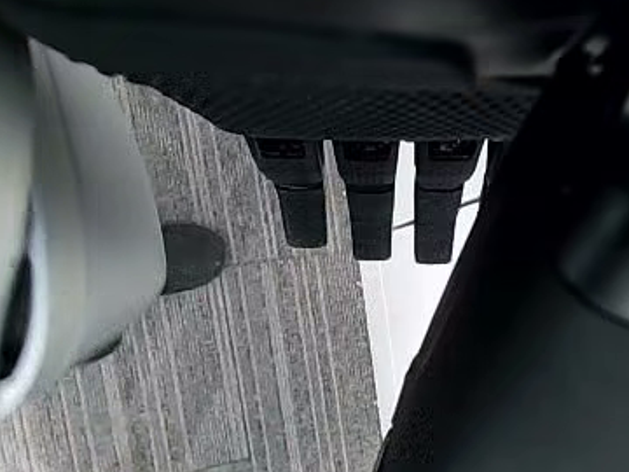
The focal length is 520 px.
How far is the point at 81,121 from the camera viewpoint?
0.149 metres

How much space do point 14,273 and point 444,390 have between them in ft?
0.296

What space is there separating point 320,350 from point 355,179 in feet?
1.645

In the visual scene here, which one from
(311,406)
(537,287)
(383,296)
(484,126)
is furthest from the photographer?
(311,406)

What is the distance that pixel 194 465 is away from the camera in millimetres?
591

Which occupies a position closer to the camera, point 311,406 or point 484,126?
point 484,126

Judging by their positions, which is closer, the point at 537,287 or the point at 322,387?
the point at 537,287

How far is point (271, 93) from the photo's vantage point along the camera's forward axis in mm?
77

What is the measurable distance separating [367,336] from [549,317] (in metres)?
0.599

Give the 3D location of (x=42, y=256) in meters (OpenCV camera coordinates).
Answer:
(-0.060, 0.005, 0.130)

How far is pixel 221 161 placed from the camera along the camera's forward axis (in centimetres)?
62.6

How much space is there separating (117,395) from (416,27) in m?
0.613

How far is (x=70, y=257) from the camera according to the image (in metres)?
0.142

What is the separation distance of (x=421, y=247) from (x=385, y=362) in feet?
1.406

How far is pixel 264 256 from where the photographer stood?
62.1 centimetres

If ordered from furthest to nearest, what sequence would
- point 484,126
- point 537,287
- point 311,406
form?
point 311,406 → point 484,126 → point 537,287

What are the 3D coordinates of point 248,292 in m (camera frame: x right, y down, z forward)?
(-0.073, 0.066, 0.616)

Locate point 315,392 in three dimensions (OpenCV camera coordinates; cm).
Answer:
(0.1, 18.7, 61.3)

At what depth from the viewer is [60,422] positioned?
1.908ft

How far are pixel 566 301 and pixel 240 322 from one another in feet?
1.934

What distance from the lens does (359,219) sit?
165mm

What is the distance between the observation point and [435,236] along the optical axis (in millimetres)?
155
